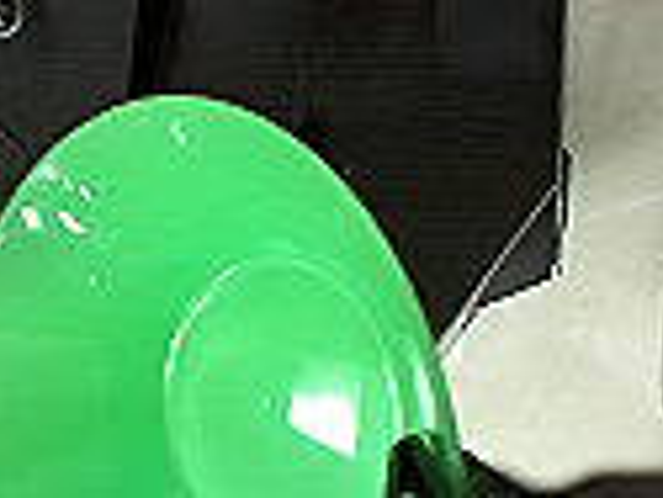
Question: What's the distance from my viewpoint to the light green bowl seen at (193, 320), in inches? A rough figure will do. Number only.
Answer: 8

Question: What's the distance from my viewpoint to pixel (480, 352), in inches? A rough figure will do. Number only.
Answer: 27

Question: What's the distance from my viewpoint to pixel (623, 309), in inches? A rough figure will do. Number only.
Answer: 25

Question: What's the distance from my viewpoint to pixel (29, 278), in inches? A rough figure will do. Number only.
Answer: 7

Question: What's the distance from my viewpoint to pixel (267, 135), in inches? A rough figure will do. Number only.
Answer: 5

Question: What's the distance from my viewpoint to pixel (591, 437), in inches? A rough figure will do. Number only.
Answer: 25

